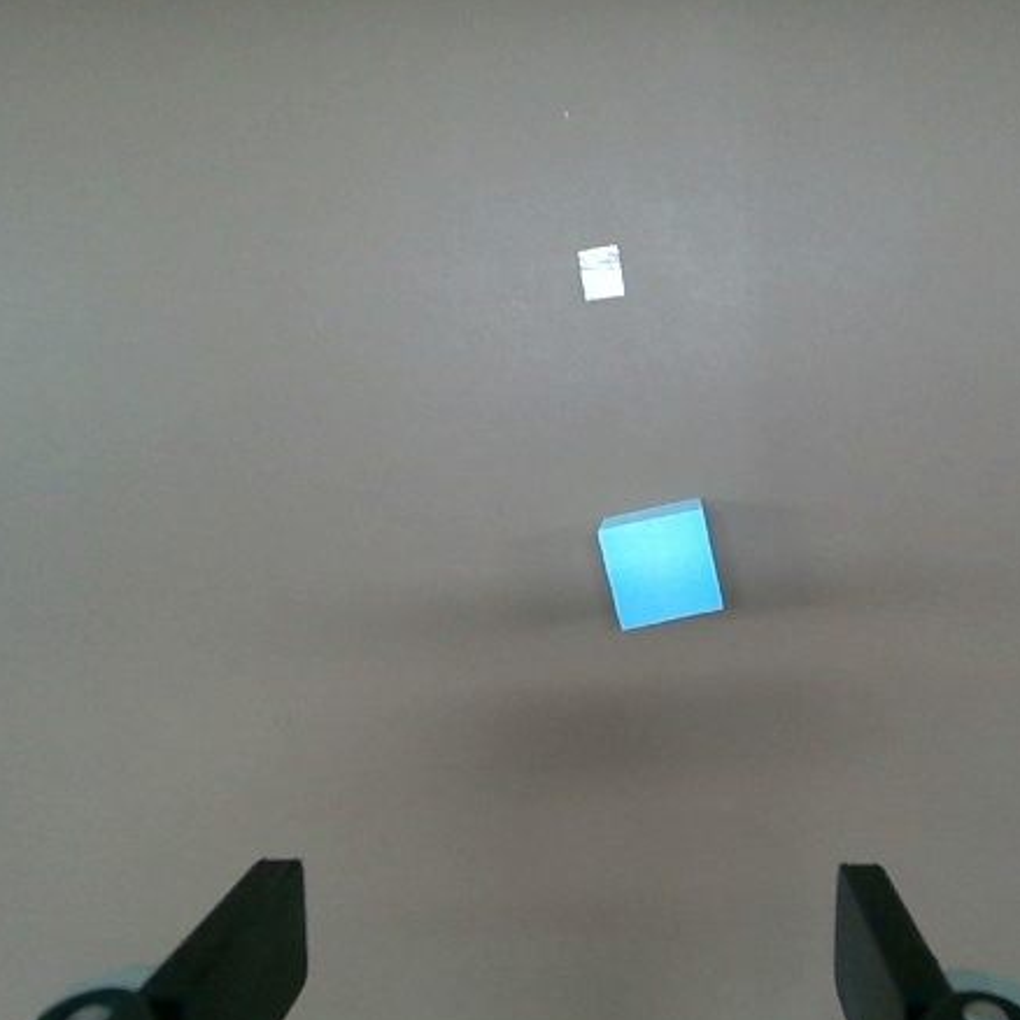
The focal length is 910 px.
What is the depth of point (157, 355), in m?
0.55
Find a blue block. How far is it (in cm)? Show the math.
Pixel: (657, 548)
Endpoints: (648, 508), (671, 617)
Size in pixels = sqrt((671 - 648)**2 + (617 - 508)**2) = 111 px
Actual size ~ 6.8 cm
Depth = focal length * actual size / size in pixels = 910 * 6.8 / 111 = 55.7 cm
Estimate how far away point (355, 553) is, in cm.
56.9
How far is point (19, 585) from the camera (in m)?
0.58
